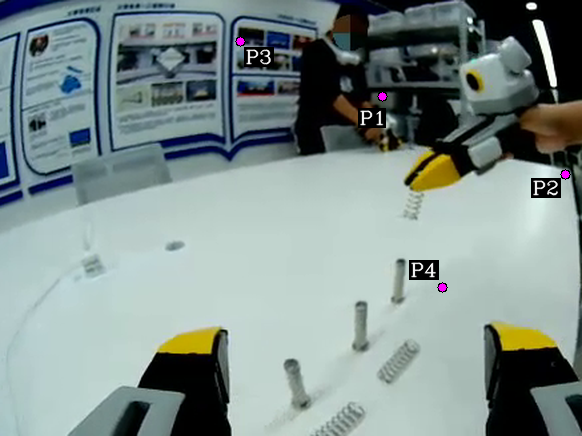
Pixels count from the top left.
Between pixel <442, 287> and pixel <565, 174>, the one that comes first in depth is pixel <442, 287>.
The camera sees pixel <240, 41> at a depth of 206.1 cm.
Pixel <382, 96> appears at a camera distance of 313.6 cm.
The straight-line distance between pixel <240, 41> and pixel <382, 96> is 193.5 cm.
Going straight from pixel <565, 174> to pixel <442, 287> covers 123.1 cm.
